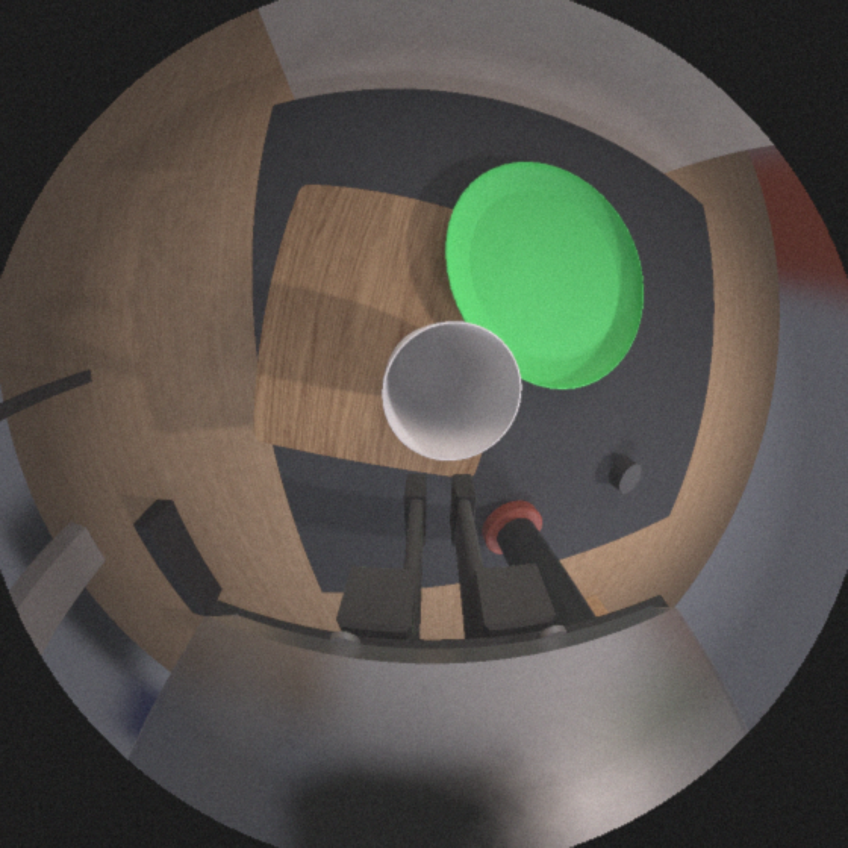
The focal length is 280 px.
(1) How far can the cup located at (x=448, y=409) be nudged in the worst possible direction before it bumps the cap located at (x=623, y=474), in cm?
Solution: 29.7
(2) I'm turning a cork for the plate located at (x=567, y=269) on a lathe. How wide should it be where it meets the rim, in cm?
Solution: 27.6
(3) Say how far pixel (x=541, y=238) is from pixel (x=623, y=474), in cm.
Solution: 35.7
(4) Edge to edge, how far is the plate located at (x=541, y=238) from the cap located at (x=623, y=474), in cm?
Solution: 16.8
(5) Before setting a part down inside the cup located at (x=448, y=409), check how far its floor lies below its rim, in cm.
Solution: 11.5
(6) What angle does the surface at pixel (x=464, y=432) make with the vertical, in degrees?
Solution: 2
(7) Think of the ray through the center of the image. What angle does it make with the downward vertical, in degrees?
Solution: 21
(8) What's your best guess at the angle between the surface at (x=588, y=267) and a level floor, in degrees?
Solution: 0
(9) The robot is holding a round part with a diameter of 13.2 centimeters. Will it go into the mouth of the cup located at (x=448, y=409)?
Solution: no
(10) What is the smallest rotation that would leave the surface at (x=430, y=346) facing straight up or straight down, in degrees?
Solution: 1
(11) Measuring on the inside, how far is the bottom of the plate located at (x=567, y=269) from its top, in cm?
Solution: 2.3
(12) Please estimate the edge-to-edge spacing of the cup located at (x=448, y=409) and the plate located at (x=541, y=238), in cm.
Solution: 1.5
